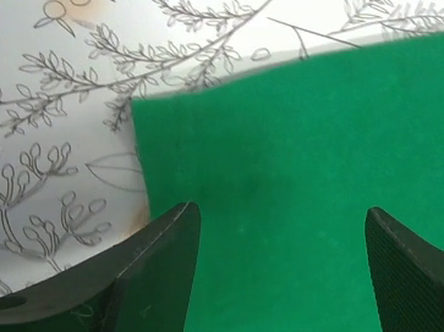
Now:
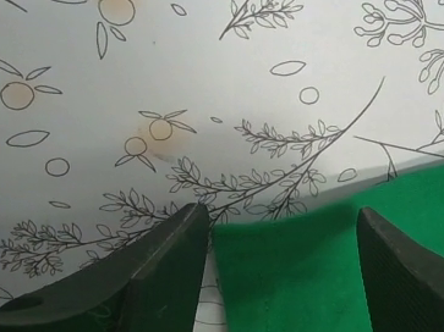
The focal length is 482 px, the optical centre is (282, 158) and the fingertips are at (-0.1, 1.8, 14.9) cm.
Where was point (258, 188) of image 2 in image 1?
[175, 60]
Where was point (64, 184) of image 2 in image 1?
out of view
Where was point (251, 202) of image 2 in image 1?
[168, 74]
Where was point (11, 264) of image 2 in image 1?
out of view
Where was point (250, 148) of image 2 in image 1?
[166, 20]
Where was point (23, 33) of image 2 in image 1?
out of view
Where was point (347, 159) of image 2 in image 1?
[261, 39]
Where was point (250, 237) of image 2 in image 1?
[167, 107]
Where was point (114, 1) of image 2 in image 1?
out of view
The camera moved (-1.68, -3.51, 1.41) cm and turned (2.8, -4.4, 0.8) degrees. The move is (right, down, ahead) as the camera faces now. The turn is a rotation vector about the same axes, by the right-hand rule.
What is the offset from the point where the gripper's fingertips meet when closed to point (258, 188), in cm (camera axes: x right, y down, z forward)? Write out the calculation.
Match in image 1: (175, 60)
Lens distortion: small
Without the rotation = (175, 60) rotated by (-2.8, 4.4, -0.8) degrees = (213, 87)
Shift in y = 87 − 188 = -101 px
Pixels from centre = 87 − 158 = -71 px
Depth = (focal length × move down − pixels from centre × move ahead) ÷ shift = (482 × (-3.51) − (-71) × 1.41) ÷ (-101) = (-1691.82 − (-100.11)) ÷ (-101) = -1591.71 ÷ (-101) = 15.8 cm
Right of the camera = (x − centre x) × depth ÷ focal length = (258 − 282) × 15.8 ÷ 482 = -0.8 cm
Down from the camera = (y − centre y) × depth ÷ focal length = (188 − 158) × 15.8 ÷ 482 = 1.0 cm
From the fingertips = (right, down, depth) − fingertips = (-0.8, 1.0, 15.8) − (-0.1, 1.8, 14.9) = (-0.7, -0.8, 0.9) cm
Between the fingers? maybe
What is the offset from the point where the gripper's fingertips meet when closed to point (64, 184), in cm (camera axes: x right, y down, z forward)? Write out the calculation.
Match in image 1: out of view, so can't triangulate
Depth by eye ≈ 14.1 cm
Right of the camera = (x − centre x) × depth ÷ focal length = (64 − 282) × 14.1 ÷ 482 = -6.4 cm
Down from the camera = (y − centre y) × depth ÷ focal length = (184 − 158) × 14.1 ÷ 482 = 0.8 cm
From the fingertips = (right, down, depth) − fingertips = (-6.4, 0.8, 14.1) − (-0.1, 1.8, 14.9) = (-6.3, -1.0, -0.8) cm
Between the fingers? no
